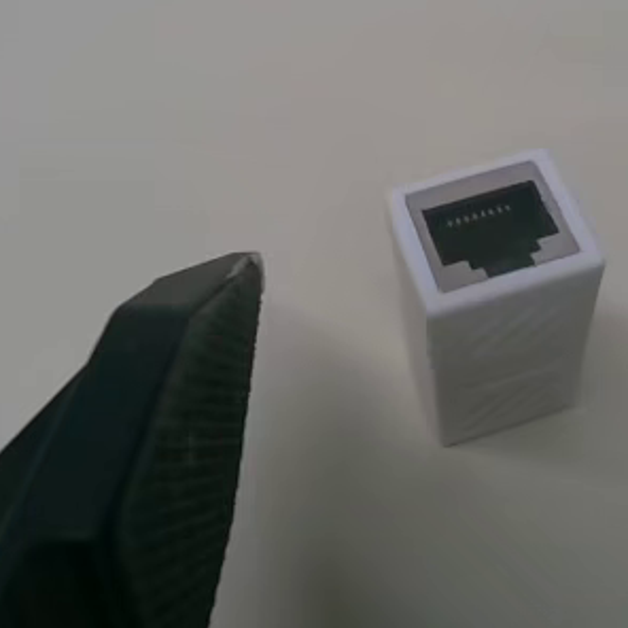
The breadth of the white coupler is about two centimetres.
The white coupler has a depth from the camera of nine centimetres.
